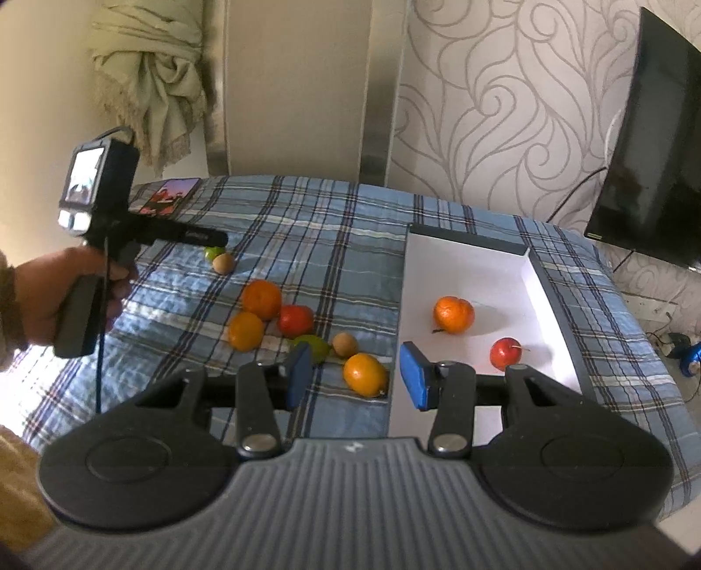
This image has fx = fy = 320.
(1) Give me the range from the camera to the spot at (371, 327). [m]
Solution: 0.310
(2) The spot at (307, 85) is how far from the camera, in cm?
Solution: 52.9
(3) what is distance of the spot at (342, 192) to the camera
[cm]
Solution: 51.2
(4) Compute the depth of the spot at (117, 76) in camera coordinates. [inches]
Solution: 14.2
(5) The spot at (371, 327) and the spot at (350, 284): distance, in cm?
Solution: 6.6
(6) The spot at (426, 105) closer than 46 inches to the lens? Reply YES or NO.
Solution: YES
